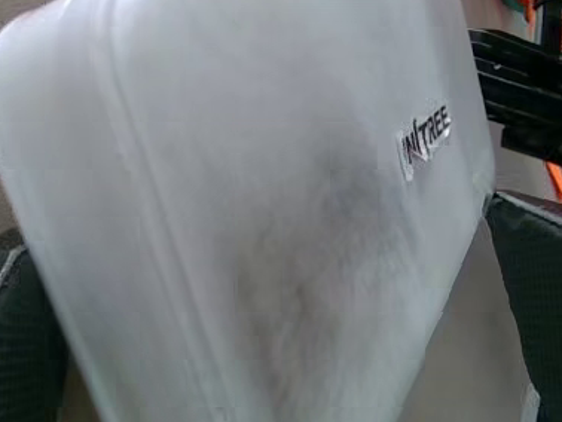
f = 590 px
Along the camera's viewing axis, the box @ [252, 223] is 7 cm out.
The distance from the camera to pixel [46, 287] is 7 cm.
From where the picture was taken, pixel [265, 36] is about 8 cm away.
